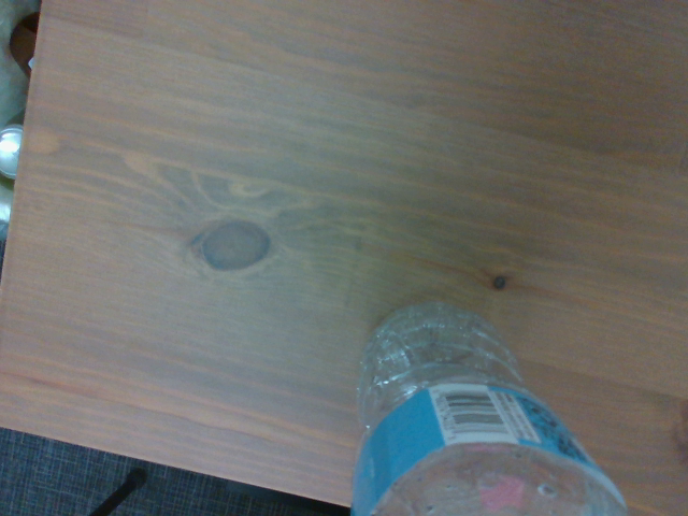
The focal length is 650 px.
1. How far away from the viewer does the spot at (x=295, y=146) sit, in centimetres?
26.2 cm.
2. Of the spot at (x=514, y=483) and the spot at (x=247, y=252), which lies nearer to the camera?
The spot at (x=514, y=483).
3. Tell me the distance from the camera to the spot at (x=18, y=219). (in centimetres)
27.2 cm.
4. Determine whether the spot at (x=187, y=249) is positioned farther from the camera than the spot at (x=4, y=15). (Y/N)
N.
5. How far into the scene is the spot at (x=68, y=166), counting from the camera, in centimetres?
26.7 cm.
